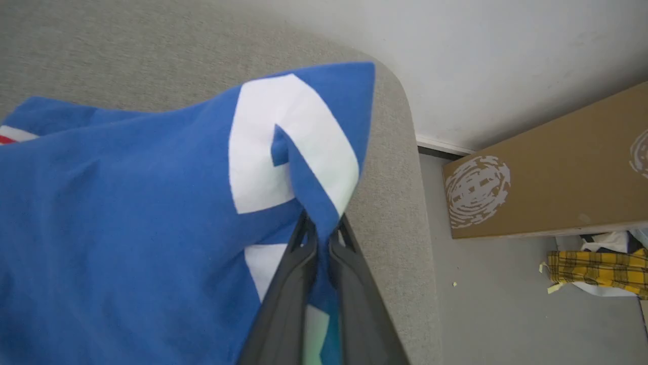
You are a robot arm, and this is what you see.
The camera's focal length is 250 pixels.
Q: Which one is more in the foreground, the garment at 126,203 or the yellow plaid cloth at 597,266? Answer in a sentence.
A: In this photo, of the garment at 126,203 and the yellow plaid cloth at 597,266, the one closer to the camera is the garment.
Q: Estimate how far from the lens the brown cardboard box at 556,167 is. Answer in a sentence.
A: The brown cardboard box at 556,167 lies at roughly 0.528 m from the camera.
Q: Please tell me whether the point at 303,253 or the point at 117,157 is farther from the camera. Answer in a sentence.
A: Between the point at 303,253 and the point at 117,157, the more distant from the lens is the point at 117,157.
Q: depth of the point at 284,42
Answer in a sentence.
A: The point at 284,42 is at a depth of 0.280 m.
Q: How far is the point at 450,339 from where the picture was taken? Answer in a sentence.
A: The distance from the camera to the point at 450,339 comes out to 0.660 m.
